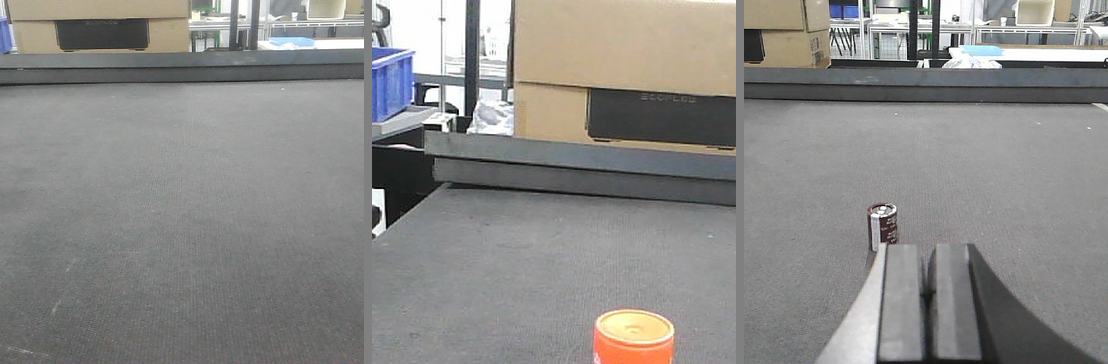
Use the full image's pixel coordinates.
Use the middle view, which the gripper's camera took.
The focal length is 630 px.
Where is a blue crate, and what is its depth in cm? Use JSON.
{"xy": [376, 84], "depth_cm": 151.0}
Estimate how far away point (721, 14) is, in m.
0.883
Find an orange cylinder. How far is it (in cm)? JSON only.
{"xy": [633, 354], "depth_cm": 33.5}
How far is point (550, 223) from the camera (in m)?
0.818
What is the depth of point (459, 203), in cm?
88.2
